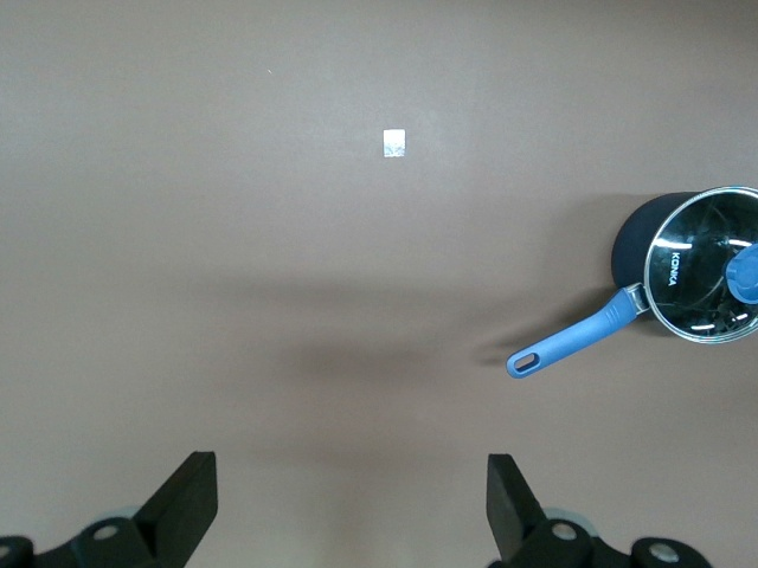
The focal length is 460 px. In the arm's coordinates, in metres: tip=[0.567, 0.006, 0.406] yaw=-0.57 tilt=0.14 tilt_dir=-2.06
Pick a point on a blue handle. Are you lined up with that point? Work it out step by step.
Blue handle: at (620, 312)
Spot straight below the gripper: (370, 264)
Gap right in the picture: about 0.273 m
Gap up in the picture: about -0.045 m
Picture right, in the arm's axes = (cos(yaw), sin(yaw)) = (cos(-0.57), sin(-0.57)) = (0.842, -0.540)
Picture up, in the arm's axes = (-sin(yaw), cos(yaw)) = (0.540, 0.842)
Move = gap right * picture right + gap up * picture up = 0.273 * (0.842, -0.540) + (-0.045) * (0.540, 0.842) = (0.206, -0.185) m
New position = tip + move = (0.567, 0.006) + (0.206, -0.185) = (0.773, -0.179) m
Distance to move = sqrt(0.206^2 + (-0.185)^2) = 0.277 m
Lined up (within 0.02 m)? 0.277 >= 0.02, so no
